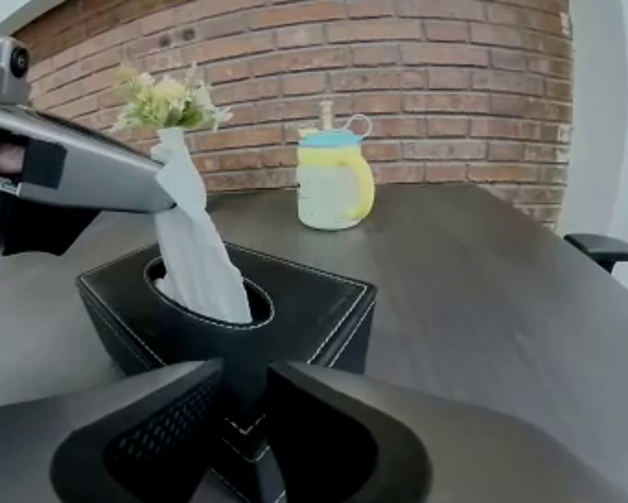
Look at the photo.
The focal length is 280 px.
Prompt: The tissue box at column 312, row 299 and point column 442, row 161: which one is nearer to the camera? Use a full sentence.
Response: From the camera's viewpoint, the closer of the tissue box at column 312, row 299 and point column 442, row 161 is the tissue box at column 312, row 299.

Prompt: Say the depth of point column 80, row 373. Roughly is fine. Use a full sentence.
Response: Measured from the camera, point column 80, row 373 is 8 inches away.

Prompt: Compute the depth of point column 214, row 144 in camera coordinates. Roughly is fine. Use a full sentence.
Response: The camera's distance to point column 214, row 144 comes out to 27 inches.

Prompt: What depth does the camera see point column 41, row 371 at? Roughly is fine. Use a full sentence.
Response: The depth of point column 41, row 371 is 8 inches.

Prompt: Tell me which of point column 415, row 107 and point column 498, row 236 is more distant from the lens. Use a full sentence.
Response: When point column 415, row 107 and point column 498, row 236 are compared by camera distance, the farther is point column 415, row 107.

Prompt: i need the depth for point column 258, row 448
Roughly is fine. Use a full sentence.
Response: The estimated depth of point column 258, row 448 from the camera is 4 inches.

